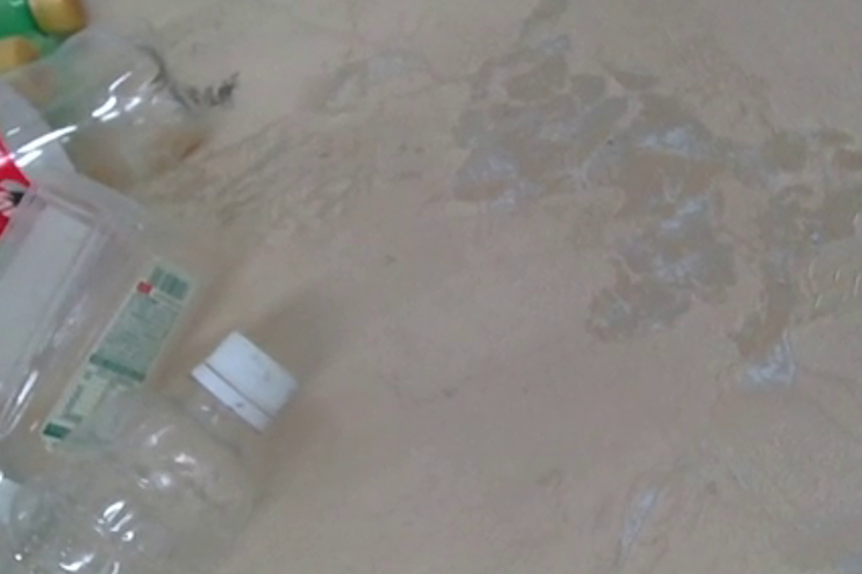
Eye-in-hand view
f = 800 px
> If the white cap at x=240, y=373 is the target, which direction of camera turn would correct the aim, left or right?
left
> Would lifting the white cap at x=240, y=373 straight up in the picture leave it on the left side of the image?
yes
